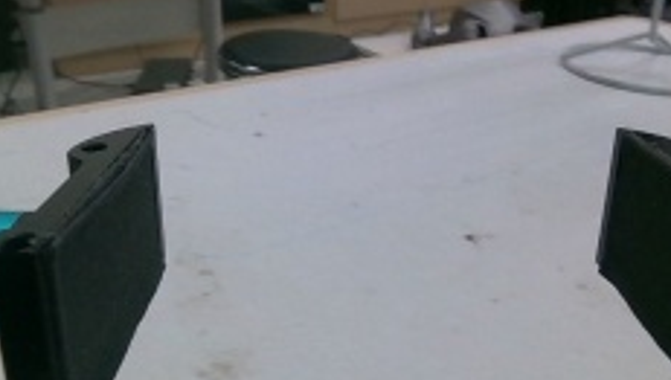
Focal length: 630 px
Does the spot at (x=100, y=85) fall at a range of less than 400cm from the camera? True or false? true
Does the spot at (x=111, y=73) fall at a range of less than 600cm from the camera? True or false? true
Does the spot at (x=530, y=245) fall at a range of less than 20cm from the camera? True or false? false
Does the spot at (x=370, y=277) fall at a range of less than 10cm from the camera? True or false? false
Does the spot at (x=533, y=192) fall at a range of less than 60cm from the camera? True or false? true
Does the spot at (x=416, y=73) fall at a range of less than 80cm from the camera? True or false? true
